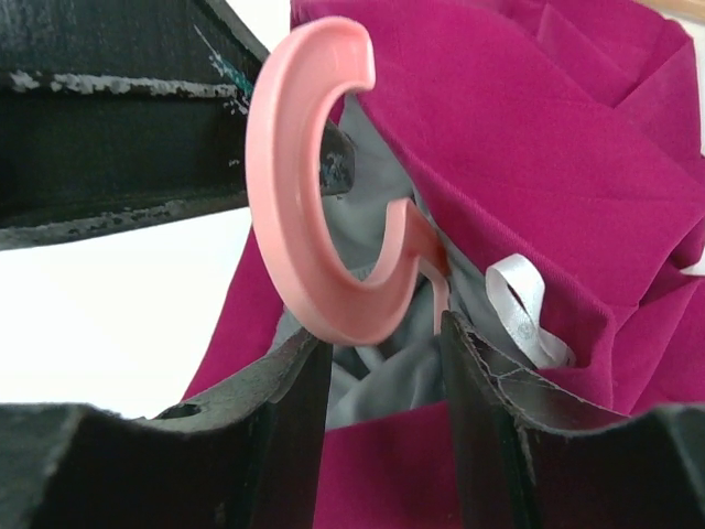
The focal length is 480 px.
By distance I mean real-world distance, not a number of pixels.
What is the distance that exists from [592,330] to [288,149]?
0.126 metres

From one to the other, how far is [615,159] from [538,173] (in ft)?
0.118

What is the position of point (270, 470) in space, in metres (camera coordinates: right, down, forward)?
(-0.012, 0.030, 0.071)

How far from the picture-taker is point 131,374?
0.284 m

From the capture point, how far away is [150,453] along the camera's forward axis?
44 millimetres

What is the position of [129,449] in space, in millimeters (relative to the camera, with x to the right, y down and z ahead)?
(-18, 15, 40)

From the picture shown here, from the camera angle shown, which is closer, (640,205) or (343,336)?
(343,336)

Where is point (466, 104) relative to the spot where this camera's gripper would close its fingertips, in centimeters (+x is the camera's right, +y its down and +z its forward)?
(4.3, -9.2, 6.9)

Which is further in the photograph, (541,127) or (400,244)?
(541,127)

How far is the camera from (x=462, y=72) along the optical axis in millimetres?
220

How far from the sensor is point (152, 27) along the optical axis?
0.086 metres

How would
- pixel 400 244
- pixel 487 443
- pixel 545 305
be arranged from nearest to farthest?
pixel 487 443 < pixel 400 244 < pixel 545 305

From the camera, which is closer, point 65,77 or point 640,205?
point 65,77

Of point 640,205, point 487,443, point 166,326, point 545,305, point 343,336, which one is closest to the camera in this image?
point 487,443

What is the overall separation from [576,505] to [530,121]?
202mm

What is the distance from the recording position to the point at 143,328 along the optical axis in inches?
11.46

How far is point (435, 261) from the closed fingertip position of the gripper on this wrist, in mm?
32

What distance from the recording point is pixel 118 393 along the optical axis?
0.282m

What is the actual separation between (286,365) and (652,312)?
205mm

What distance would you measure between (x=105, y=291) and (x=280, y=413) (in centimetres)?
26.1

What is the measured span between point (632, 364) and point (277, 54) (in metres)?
0.212

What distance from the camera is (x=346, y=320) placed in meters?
0.107

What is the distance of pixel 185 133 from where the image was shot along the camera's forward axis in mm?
94

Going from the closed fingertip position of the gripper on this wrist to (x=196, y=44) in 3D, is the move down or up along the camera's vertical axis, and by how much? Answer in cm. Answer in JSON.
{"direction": "up", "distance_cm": 5.9}

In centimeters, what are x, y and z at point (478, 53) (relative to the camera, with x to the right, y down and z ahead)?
(6.0, -10.0, 22.0)

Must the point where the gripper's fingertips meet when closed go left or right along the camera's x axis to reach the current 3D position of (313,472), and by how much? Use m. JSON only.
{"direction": "left", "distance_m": 0.019}

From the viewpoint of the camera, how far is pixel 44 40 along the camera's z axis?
0.251ft
